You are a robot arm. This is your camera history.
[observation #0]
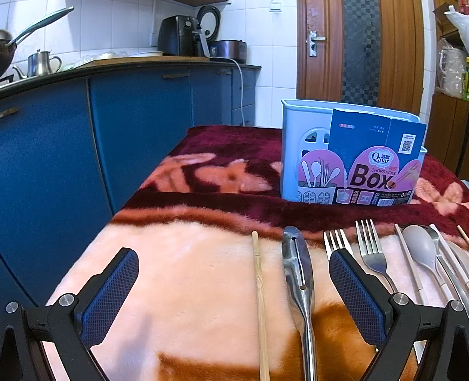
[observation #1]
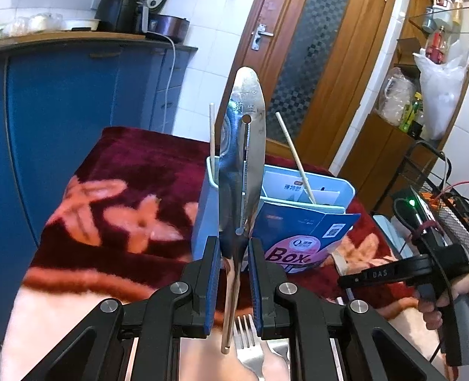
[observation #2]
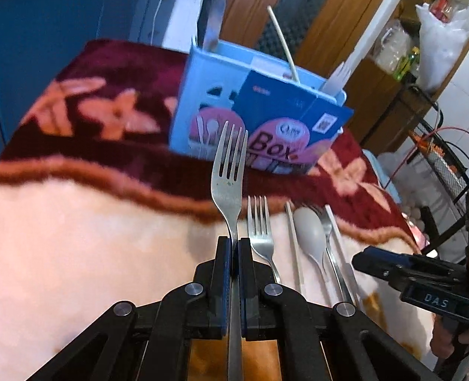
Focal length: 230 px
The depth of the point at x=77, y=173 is 164 mm.
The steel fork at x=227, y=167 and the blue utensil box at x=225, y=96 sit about 74 mm from each other.
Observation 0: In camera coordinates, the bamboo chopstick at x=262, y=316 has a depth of 132 mm.
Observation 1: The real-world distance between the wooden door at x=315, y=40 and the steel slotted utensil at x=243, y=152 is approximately 1469 mm.
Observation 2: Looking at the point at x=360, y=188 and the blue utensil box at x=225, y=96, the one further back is the point at x=360, y=188.
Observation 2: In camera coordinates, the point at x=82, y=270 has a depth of 123 mm.
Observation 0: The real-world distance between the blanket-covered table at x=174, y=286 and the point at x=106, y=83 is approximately 592 mm.
